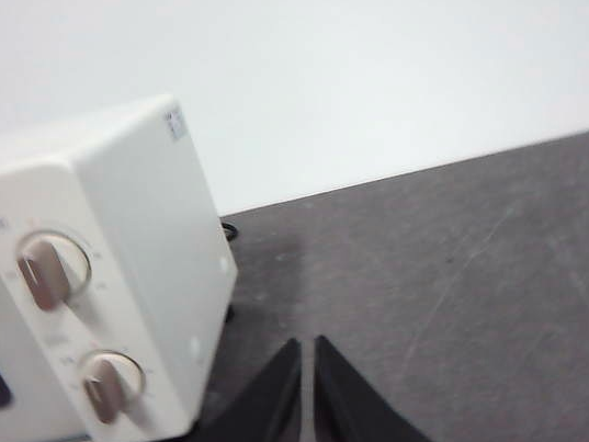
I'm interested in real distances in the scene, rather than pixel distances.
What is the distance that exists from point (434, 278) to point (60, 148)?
324 millimetres

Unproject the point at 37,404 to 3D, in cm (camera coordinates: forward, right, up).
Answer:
(30.1, -15.5, -11.1)

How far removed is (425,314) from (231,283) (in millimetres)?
176

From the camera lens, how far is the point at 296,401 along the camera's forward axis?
0.10 metres

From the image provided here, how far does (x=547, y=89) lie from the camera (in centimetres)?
68.1

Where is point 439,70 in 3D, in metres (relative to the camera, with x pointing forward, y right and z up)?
(0.672, 0.196, 0.203)

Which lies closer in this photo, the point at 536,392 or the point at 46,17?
the point at 536,392

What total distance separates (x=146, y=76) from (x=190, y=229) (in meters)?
0.38

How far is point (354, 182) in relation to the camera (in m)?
0.73

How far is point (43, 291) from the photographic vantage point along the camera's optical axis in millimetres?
246

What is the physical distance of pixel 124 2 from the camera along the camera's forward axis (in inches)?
25.27

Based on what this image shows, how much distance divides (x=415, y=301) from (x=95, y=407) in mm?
262

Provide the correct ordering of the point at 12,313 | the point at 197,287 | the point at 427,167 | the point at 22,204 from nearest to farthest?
the point at 22,204 → the point at 12,313 → the point at 197,287 → the point at 427,167

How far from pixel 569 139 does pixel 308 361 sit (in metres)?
0.54

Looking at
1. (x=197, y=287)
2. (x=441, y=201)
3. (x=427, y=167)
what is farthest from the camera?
(x=427, y=167)

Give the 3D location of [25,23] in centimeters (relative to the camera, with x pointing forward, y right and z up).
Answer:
(65.0, -34.4, 25.3)

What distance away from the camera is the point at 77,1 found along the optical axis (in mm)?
641

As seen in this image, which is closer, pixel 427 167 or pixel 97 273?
pixel 97 273

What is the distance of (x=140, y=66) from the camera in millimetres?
670

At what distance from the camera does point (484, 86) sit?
2.228 feet

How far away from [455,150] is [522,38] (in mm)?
165

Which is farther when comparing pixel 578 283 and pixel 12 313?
pixel 578 283

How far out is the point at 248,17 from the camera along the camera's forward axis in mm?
648
